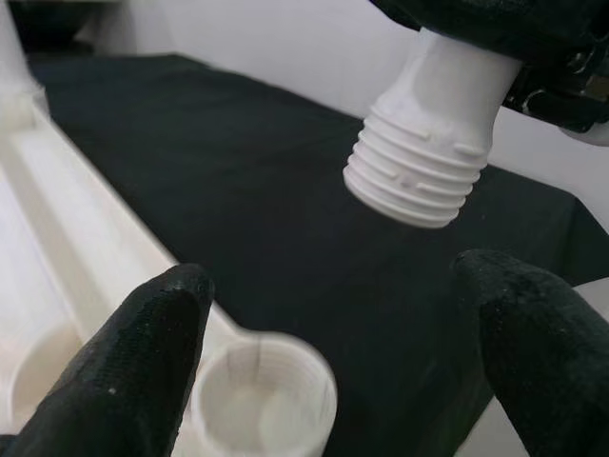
- Has the spot at pixel 194,181 got more than 30 in of space between it and the camera? Return JSON.
- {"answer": false}
- What's the length of the vector from the spot at pixel 368,320 to the empty threaded socket at 262,396, in inches? No need to be exact. Return JSON.
- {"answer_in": 4}
- Is distance camera to the empty threaded socket at 262,396 smaller than 10 in? Return JSON.
- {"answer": true}
- Please report the distance between the lens and the spot at pixel 54,335. [inches] No need to be exact. Return JSON.
- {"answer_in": 8}
- Would the spot at pixel 268,440 be farther from the viewpoint than the spot at pixel 62,144? Return JSON.
- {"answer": false}
